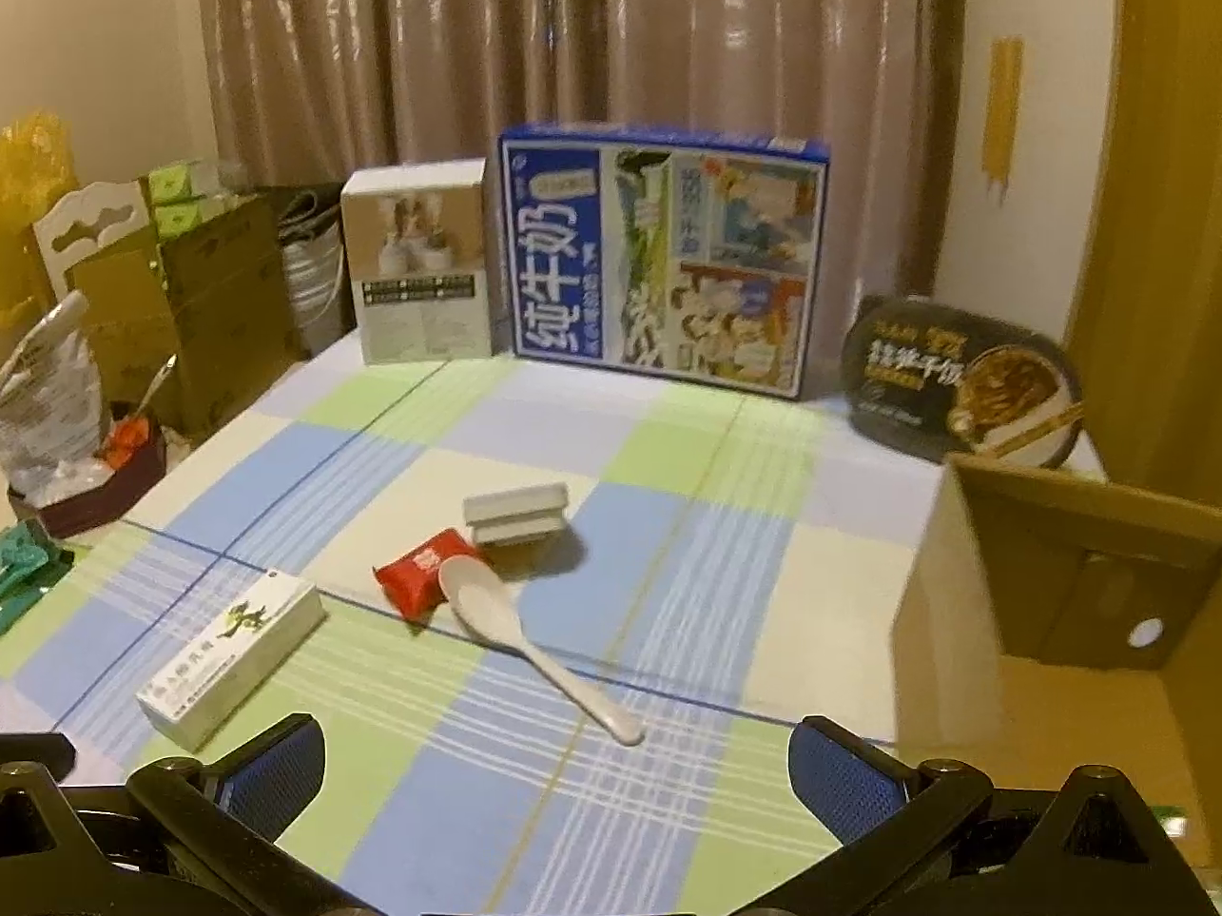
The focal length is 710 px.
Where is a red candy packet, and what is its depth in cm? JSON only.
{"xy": [408, 581], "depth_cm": 42.4}
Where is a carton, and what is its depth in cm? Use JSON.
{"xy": [1074, 620], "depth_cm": 33.8}
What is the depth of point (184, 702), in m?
0.34
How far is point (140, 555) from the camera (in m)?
0.48
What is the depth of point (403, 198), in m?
0.58
